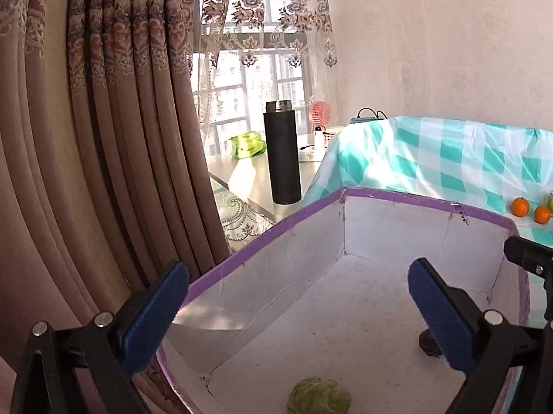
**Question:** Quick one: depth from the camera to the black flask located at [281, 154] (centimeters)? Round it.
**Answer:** approx. 55 cm

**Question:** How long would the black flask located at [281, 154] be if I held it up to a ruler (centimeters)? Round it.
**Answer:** approx. 22 cm

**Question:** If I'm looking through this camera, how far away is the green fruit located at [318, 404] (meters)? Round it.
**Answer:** approx. 0.17 m

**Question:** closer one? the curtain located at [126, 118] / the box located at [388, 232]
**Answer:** the box

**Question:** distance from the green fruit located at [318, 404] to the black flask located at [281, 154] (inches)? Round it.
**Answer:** approx. 18 in

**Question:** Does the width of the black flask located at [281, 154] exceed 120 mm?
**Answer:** no

